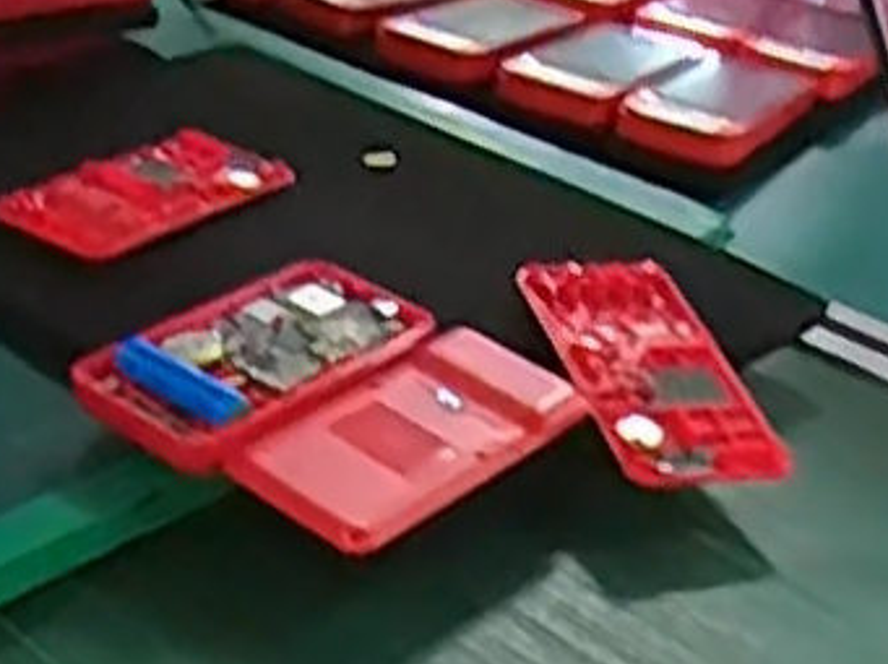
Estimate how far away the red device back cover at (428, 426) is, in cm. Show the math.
Endpoints: (224, 471), (588, 408)
Real span ≈ 11.9 cm
Apparent span = √((588 − 224)² + (471 − 408)²) = 369 px
Focal length ≈ 1690 px
Distance = focal length × real span ÷ apparent span = 1690 × 11.9 ÷ 369 = 54.5 cm
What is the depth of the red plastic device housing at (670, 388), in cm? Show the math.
Endpoints: (517, 271), (790, 472)
Real span ≈ 11.9 cm
Apparent span = √((790 − 517)² + (472 − 271)²) = 339 px
Distance = focal length × real span ÷ apparent span = 1690 × 11.9 ÷ 339 = 59.3 cm
